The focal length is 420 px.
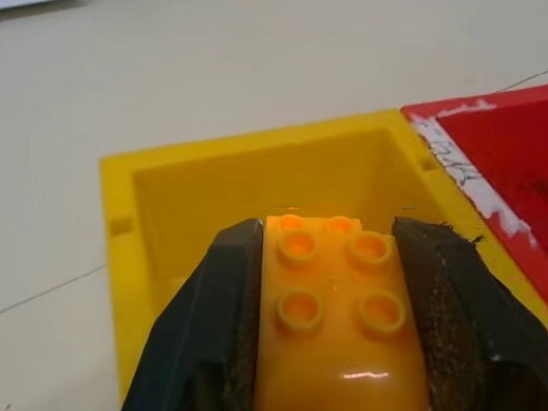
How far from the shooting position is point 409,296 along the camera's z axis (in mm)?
88

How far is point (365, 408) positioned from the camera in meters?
0.075

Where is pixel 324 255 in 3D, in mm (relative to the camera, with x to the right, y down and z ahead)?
(12, 11, 95)

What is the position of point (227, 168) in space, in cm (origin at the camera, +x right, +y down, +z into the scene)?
(-1.7, -1.3, 15.2)

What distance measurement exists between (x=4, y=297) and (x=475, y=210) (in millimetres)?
207

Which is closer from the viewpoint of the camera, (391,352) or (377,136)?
(391,352)

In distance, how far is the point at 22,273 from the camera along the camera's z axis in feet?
0.683

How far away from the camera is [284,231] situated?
9.8cm

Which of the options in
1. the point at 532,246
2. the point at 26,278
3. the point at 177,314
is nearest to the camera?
the point at 177,314

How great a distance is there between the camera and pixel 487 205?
137 millimetres

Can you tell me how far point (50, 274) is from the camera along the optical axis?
0.208 metres

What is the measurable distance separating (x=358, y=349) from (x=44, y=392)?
0.152m

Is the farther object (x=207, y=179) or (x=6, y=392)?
(x=6, y=392)

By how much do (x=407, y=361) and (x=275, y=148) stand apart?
0.092 metres

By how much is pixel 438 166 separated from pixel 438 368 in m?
0.091

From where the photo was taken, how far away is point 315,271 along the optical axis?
0.092 meters

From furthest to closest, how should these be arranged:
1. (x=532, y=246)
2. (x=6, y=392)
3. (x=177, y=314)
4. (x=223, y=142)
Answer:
(x=6, y=392) > (x=223, y=142) > (x=532, y=246) > (x=177, y=314)

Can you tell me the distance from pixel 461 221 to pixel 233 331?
97 mm

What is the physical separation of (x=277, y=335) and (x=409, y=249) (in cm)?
3.3

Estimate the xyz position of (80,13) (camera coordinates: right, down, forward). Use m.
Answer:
(-0.174, -0.174, 0.375)

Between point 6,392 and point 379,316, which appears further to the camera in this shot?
point 6,392

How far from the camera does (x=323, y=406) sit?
7.5 centimetres

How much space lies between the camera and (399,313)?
0.081 meters
